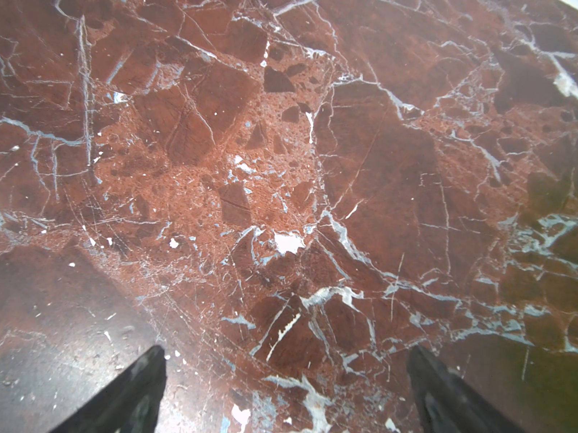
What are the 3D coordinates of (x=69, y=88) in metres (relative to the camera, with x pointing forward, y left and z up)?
(0.192, 0.176, 0.096)

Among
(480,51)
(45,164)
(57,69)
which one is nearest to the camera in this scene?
(45,164)

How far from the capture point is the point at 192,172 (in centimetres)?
18.1

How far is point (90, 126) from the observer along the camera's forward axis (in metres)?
0.185

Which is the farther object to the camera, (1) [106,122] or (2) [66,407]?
(1) [106,122]

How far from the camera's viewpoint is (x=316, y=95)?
0.683ft

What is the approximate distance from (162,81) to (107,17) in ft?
0.278

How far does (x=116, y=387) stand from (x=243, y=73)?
21.3cm

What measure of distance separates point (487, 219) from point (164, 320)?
239mm

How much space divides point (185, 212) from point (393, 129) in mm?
175

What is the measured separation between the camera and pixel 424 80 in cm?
22.1

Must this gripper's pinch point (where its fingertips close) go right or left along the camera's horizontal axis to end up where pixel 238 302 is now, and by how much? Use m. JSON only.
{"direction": "left", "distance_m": 0.030}

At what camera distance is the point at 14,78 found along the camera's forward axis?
191mm

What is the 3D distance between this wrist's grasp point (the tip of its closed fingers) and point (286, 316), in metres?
0.065

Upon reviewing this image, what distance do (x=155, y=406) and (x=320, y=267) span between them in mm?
112

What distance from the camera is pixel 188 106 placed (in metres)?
0.196

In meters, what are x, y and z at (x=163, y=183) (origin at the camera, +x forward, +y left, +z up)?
(0.177, 0.091, 0.022)

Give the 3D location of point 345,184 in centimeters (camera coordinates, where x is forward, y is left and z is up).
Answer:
(18.7, -4.3, 2.3)

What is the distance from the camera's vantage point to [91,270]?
15.7cm

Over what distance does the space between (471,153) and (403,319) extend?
0.461 ft

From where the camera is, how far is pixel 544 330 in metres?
0.169

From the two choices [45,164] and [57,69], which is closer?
[45,164]

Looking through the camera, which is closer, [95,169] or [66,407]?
[66,407]

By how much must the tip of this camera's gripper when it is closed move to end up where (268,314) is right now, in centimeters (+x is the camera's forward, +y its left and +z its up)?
(6.4, 1.1, -0.8)

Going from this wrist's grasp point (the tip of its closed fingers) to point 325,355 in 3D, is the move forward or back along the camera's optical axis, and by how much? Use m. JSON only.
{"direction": "forward", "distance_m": 0.060}

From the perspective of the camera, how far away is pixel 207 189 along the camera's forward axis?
178mm

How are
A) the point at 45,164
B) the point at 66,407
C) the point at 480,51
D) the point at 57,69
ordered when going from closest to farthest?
1. the point at 66,407
2. the point at 45,164
3. the point at 57,69
4. the point at 480,51
